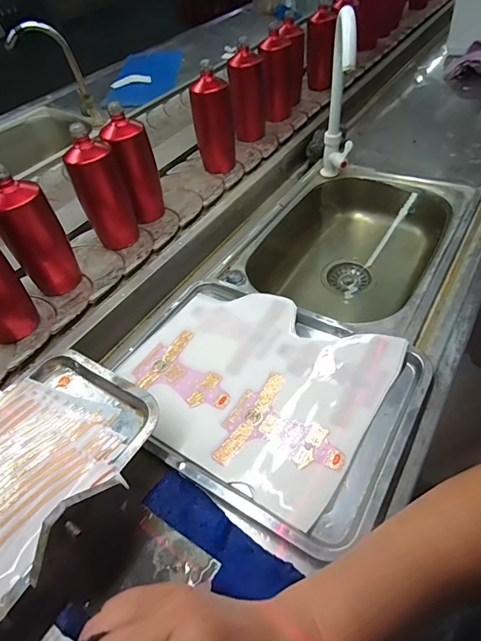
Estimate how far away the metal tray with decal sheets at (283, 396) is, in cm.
50.9
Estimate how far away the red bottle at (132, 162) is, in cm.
72.0
